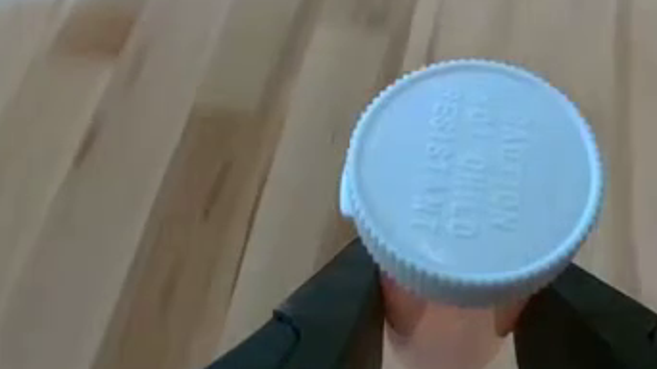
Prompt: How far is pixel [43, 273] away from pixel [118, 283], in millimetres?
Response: ~32 millimetres

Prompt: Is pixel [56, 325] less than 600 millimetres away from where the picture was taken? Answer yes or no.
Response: Yes

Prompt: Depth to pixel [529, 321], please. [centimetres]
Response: 8.9 centimetres or so.

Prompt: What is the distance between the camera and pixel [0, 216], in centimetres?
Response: It's 27.1 centimetres away.

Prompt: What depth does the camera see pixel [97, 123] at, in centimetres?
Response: The depth is 28.3 centimetres.

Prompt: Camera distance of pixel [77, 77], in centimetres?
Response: I'd say 29.7 centimetres.

